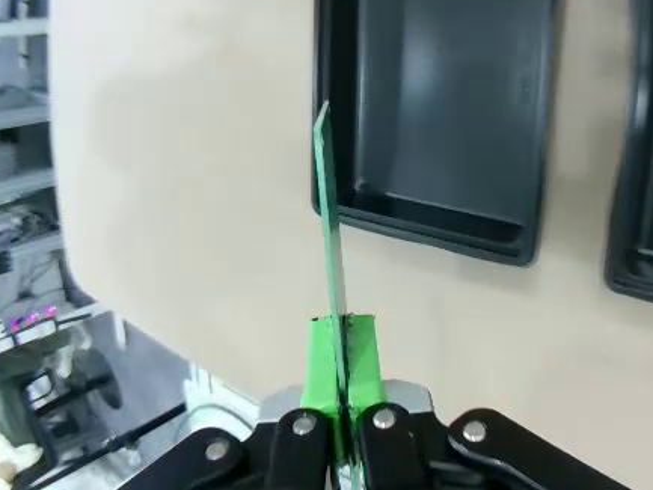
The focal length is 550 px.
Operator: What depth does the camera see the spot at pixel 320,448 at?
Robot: Estimated at 3.8 inches.
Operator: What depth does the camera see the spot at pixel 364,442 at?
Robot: Estimated at 3.9 inches.
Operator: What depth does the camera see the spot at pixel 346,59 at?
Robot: Estimated at 12.0 inches.
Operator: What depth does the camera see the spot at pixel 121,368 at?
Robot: Estimated at 108.1 inches.
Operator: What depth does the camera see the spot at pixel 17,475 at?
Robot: Estimated at 91.8 inches.
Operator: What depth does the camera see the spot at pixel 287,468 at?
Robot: Estimated at 3.7 inches.
